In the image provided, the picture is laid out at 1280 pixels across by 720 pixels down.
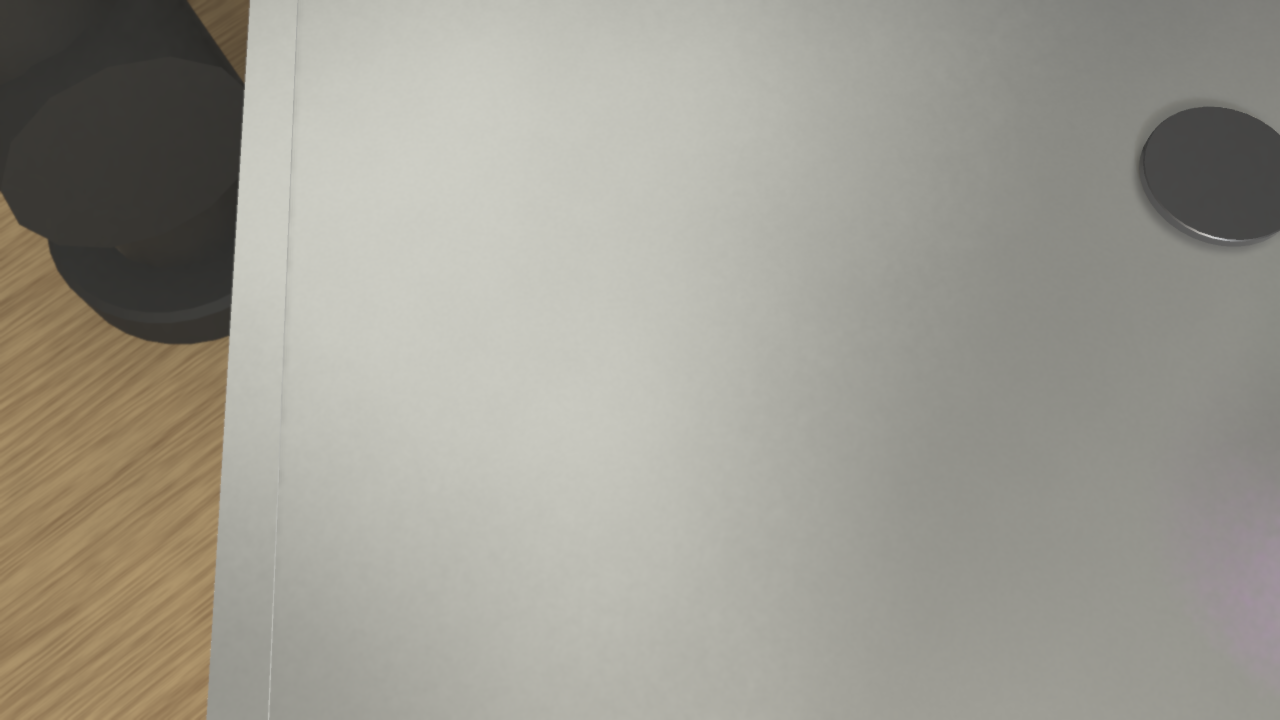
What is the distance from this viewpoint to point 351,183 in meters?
0.19

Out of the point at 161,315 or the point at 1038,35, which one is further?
the point at 161,315

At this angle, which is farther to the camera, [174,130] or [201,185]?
[201,185]

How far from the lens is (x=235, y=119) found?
1.647 feet

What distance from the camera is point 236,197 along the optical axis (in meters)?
0.58

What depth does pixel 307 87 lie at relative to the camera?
196 millimetres

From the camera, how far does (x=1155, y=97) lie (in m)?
0.19

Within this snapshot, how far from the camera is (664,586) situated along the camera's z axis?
0.530ft

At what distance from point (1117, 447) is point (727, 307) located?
61mm

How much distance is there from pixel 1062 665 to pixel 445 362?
98 millimetres

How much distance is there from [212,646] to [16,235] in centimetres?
57.0

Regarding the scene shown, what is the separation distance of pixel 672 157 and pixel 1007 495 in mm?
75

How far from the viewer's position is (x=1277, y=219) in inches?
7.10

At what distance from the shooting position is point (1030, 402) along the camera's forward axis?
17.1 centimetres

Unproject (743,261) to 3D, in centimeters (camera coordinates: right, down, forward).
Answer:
(1.6, -1.5, 18.1)

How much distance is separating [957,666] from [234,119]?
1.423 ft

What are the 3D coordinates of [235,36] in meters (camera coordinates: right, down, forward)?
(-0.242, -0.193, 0.691)

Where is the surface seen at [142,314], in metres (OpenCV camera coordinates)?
(-0.251, -0.023, 0.582)

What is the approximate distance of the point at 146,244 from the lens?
568mm

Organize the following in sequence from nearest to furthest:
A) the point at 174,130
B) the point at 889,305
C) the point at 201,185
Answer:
the point at 889,305 → the point at 174,130 → the point at 201,185

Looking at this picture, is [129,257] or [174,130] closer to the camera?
[174,130]

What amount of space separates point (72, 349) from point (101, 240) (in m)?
0.13

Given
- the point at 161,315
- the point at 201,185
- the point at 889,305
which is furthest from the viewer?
the point at 161,315
